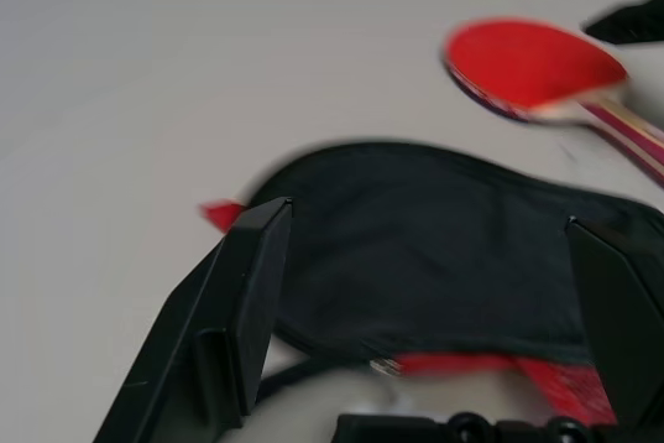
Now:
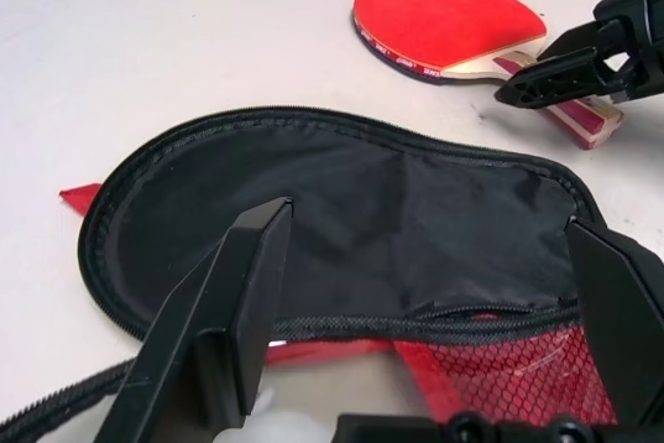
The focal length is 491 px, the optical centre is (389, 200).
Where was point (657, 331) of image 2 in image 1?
on the gripper
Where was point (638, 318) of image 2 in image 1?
on the gripper
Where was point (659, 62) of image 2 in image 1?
moved
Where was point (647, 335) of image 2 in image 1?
on the gripper
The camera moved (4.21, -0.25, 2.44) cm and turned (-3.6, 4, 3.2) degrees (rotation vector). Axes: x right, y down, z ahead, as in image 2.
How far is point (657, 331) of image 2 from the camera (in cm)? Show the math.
Same point in image 1: it moves with the camera, so can't triangulate
Depth by eye ≈ 8.3 cm
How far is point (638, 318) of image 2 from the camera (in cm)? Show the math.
Same point in image 1: it moves with the camera, so can't triangulate
Depth by eye ≈ 9.0 cm
